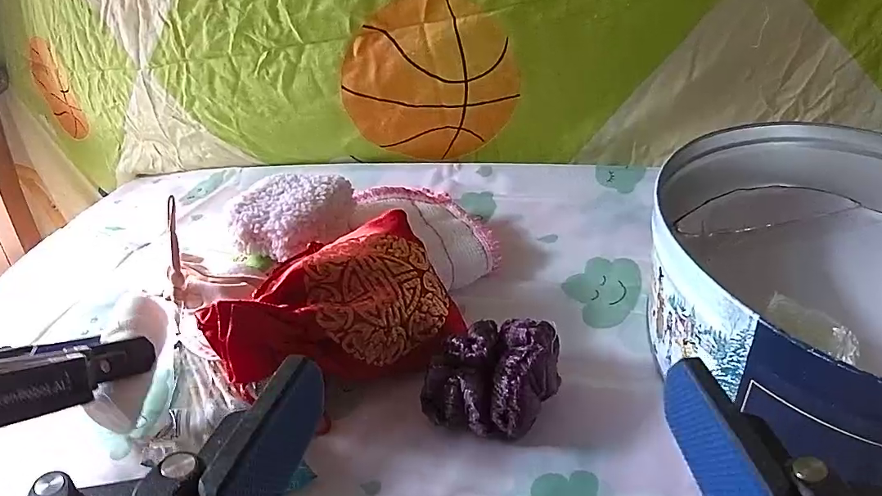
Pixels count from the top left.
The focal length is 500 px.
will need to grip the purple scrunchie, how wide is it 5 centimeters
